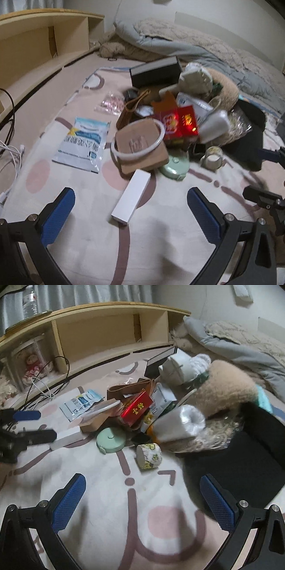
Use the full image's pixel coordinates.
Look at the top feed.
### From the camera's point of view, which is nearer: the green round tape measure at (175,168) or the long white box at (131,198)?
The long white box.

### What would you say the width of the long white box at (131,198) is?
About 20 millimeters.

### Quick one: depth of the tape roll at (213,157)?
About 183 millimeters.

